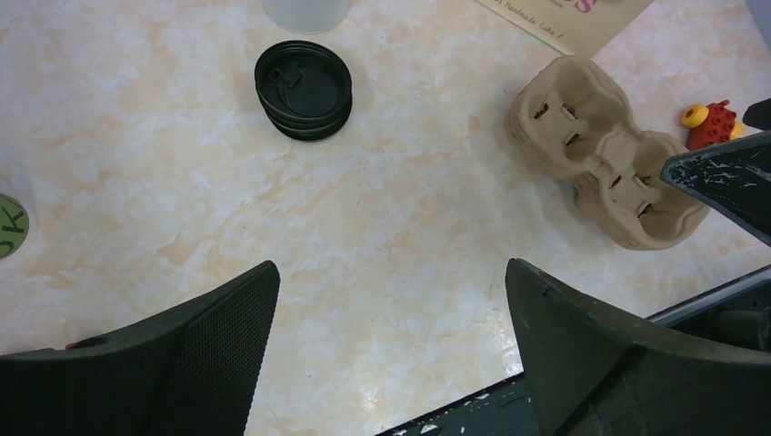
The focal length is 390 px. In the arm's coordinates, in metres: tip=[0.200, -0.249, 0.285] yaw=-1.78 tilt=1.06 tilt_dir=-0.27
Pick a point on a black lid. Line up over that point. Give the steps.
Black lid: pixel (301, 72)
Going straight down, the gripper lands at: (360, 285)
Error right in the image ≈ -0.067 m
Error up in the image ≈ 0.209 m
Image right, in the arm's axes = (cos(yaw), sin(yaw)) = (cos(-1.78), sin(-1.78)) = (-0.208, -0.978)
Image up, in the arm's axes = (-sin(yaw), cos(yaw)) = (0.978, -0.208)
Move = error right × image right + error up × image up = -0.067 × (-0.208, -0.978) + 0.209 × (0.978, -0.208) = (0.218, 0.022) m
Target = tip + move = (0.200, -0.249) + (0.218, 0.022) = (0.418, -0.227) m
Distance to move = √(0.218² + 0.022²) = 0.219 m
Lined up before moving (within 0.02 m)? 0.219 ≥ 0.02, so no
